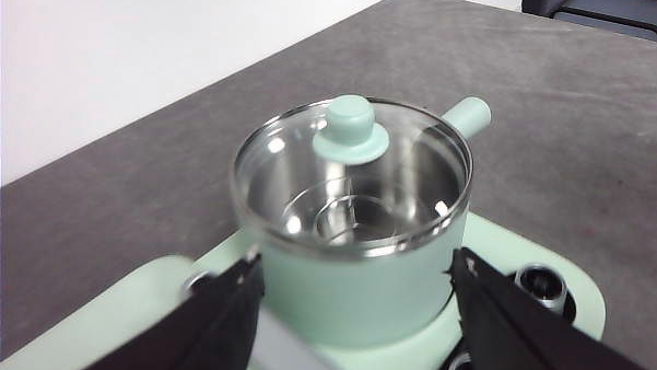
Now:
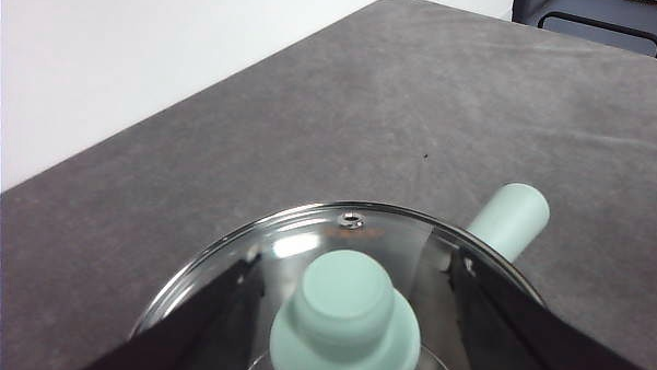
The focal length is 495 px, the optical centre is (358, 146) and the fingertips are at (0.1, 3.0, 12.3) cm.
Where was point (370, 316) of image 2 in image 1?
[361, 116]
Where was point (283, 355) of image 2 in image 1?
[318, 145]
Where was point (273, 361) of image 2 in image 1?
[313, 149]
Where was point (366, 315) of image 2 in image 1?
[360, 115]
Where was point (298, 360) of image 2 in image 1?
[326, 146]
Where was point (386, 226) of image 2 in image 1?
[380, 112]
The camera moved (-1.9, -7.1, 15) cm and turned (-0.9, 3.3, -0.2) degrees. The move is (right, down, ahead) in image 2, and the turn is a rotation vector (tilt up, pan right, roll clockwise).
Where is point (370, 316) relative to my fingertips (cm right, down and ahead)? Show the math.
Same point in image 1: (361, 116)
Lens distortion: small
With the camera's turn undone = (361, 116) rotated by (0.9, -3.3, 0.2) degrees = (333, 108)
Shift in y = 108 − 316 = -208 px
Pixels from centre = 108 − 146 = -38 px
Depth = (focal length × move down − pixels from centre × move ahead) / shift = (495 × (-7.1) − (-38) × 15) / (-208) = (-3514.5 − (-570)) / (-208) = -2944.5 / (-208) = 14.2 cm
Right of the camera = (x − centre x) × depth / focal length = (370 − 358) × 14.2 / 495 = 0.3 cm
Down from the camera = (y − centre y) × depth / focal length = (316 − 146) × 14.2 / 495 = 4.9 cm
From the fingertips = (right, down, depth) − fingertips = (0.3, 4.9, 14.2) − (0.1, 3.0, 12.3) = (0.2, 1.9, 1.9) cm
Is that point where the fingertips would close? no
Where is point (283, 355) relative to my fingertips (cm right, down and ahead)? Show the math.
Same point in image 1: (318, 145)
Lens distortion: small
With the camera's turn undone = (318, 145) rotated by (0.9, -3.3, 0.2) degrees = (289, 137)
Shift in y = 137 − 355 = -218 px
Pixels from centre = 137 − 146 = -9 px
Depth = (focal length × move down − pixels from centre × move ahead) / shift = (495 × (-7.1) − (-9) × 15) / (-218) = (-3514.5 − (-135)) / (-218) = -3379.5 / (-218) = 15.5 cm
Right of the camera = (x − centre x) × depth / focal length = (283 − 358) × 15.5 / 495 = -2.3 cm
Down from the camera = (y − centre y) × depth / focal length = (355 − 146) × 15.5 / 495 = 6.5 cm
From the fingertips = (right, down, depth) − fingertips = (-2.3, 6.5, 15.5) − (0.1, 3.0, 12.3) = (-2.4, 3.5, 3.2) cm
Is that point where the fingertips would close? no
